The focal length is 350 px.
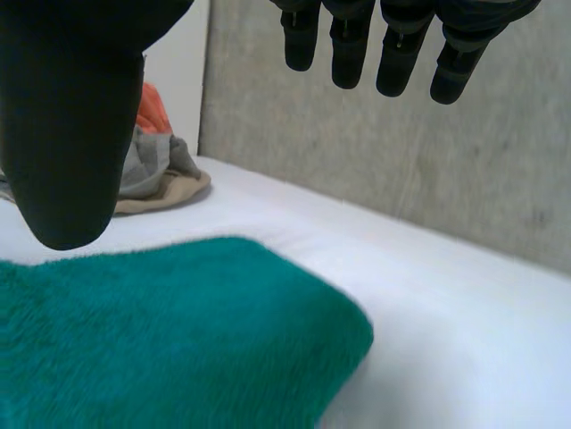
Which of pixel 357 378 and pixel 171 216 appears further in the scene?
pixel 171 216

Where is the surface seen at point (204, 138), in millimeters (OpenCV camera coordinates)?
(-212, -201, 960)

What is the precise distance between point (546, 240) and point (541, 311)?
0.188 m

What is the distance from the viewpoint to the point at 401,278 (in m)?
0.409

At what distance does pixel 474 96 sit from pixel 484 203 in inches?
6.74

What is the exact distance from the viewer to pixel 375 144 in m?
0.668

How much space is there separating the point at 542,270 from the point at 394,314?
0.342 meters

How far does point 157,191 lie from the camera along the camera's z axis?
492 mm

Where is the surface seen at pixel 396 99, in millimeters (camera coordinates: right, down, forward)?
(205, -201, 630)

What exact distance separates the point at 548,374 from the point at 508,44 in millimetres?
462

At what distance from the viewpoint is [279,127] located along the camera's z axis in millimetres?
800

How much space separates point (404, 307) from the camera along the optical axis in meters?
0.349

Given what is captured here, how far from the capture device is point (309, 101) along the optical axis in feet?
2.434

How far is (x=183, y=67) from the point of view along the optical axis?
0.863m

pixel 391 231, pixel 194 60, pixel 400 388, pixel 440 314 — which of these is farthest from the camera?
pixel 194 60

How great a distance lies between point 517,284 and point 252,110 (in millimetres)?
636

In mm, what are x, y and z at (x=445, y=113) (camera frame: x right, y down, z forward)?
(273, -163, 585)

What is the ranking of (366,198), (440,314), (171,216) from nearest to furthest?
(440,314) < (171,216) < (366,198)

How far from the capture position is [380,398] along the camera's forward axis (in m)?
0.232

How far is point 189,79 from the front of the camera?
2.900 feet

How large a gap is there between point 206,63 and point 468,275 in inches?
30.71

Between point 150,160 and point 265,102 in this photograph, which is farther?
point 265,102

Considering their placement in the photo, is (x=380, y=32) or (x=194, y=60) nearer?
(x=380, y=32)
